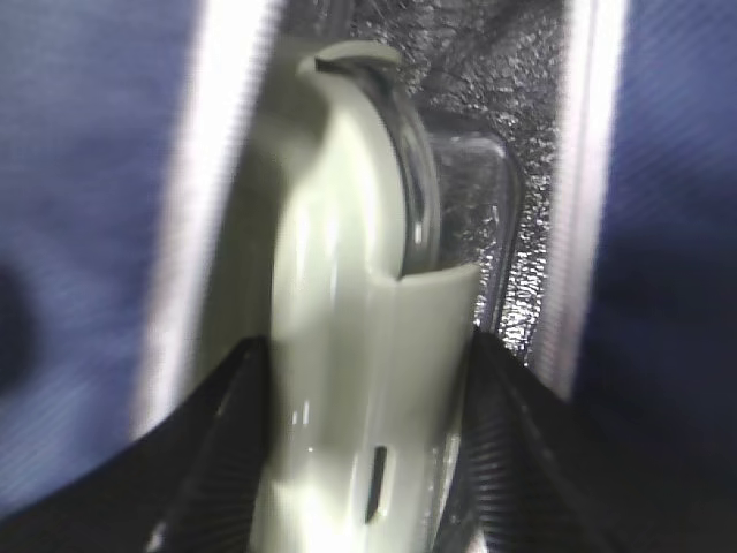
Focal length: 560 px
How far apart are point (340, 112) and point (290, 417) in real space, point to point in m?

0.054

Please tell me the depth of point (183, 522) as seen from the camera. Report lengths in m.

0.063

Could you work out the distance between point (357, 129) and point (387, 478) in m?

0.060

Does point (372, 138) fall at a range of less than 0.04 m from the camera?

No

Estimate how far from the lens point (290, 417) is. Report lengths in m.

0.102

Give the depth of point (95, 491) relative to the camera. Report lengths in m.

0.067

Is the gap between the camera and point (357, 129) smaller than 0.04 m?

No

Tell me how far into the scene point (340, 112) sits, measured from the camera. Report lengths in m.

0.090

